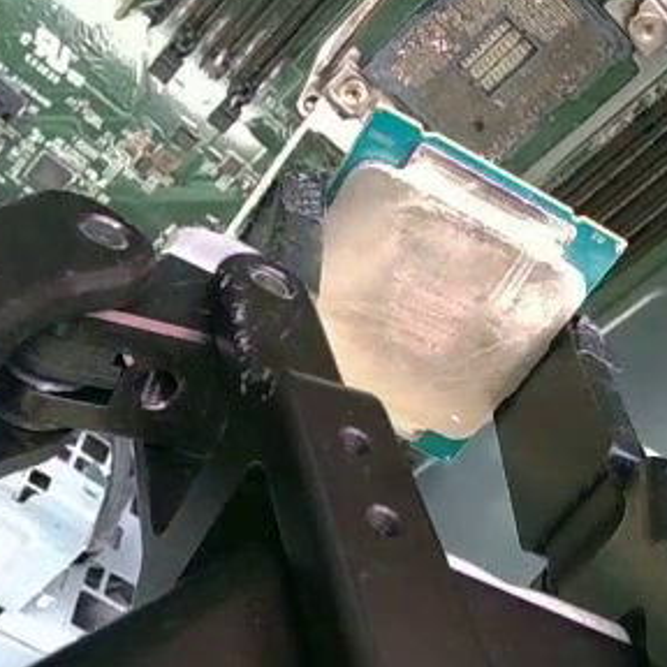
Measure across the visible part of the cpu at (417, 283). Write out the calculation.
Real size ≈ 4.1 cm
Opposite edges: (323, 228), (541, 356)
Apparent size = √((541 − 323)² + (356 − 228)²) = 253 px
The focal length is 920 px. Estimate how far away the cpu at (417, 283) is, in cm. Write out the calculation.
Depth = focal length × real size ÷ apparent size = 920 × 4.1 ÷ 253 = 14.9 cm
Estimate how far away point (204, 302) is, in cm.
11.3
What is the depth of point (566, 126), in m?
0.272
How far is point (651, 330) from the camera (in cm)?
28.9
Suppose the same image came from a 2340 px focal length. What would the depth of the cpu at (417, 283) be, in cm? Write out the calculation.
Depth = focal length × real size ÷ apparent size = 2340 × 4.1 ÷ 253 = 37.9 cm
